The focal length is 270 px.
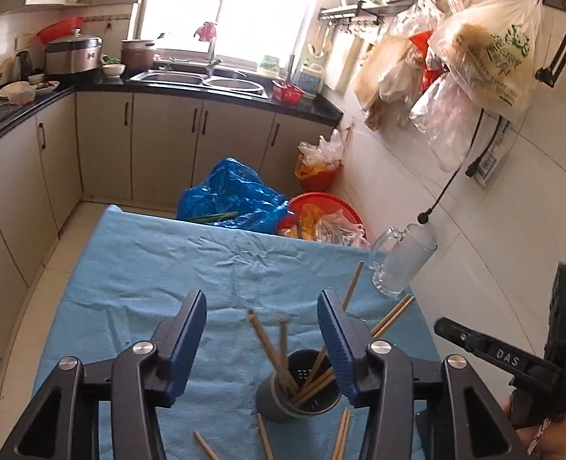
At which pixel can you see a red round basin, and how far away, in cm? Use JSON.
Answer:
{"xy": [321, 206], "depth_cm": 102.0}

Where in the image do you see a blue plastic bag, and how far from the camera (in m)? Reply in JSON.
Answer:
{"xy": [234, 197], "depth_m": 0.866}

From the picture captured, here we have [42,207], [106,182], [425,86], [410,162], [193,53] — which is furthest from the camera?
[193,53]

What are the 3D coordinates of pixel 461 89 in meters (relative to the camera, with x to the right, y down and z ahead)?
(0.456, -0.345, 0.493)

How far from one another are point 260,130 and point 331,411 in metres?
1.283

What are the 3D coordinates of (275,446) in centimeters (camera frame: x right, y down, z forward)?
(-0.4, 28.6, 26.9)

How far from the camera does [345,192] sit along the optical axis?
123.4cm

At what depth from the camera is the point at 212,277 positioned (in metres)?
0.454

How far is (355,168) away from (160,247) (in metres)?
0.945

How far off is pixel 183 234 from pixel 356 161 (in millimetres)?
896

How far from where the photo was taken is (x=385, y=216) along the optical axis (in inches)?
36.74

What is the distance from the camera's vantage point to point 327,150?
3.854 ft

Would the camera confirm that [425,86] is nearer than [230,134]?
Yes

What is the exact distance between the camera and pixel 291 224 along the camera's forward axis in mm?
873

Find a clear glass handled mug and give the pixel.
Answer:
(402,263)

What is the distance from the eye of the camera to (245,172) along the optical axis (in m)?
0.906

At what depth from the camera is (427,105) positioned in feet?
1.842

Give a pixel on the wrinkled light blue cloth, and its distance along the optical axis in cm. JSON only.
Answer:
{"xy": [186, 276], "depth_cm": 43.6}

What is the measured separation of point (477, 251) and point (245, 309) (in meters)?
0.566

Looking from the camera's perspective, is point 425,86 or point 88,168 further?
point 88,168

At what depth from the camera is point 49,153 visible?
87.0cm
